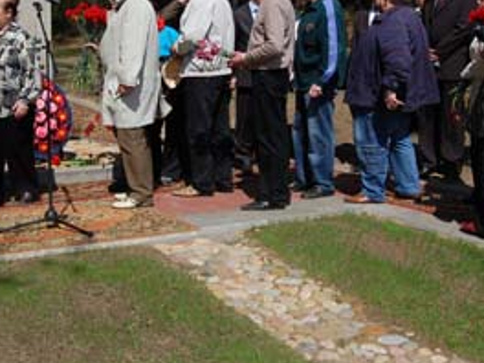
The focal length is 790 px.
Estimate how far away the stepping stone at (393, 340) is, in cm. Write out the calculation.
Edges: (377, 339), (409, 341)
Physical span ≈ 16.1 cm
Apparent span = √((409 - 377)² + (341 - 339)²) = 32 px
Distance from the camera = focal length · physical span / apparent span = 790 · 16.1 / 32 = 397.5 cm
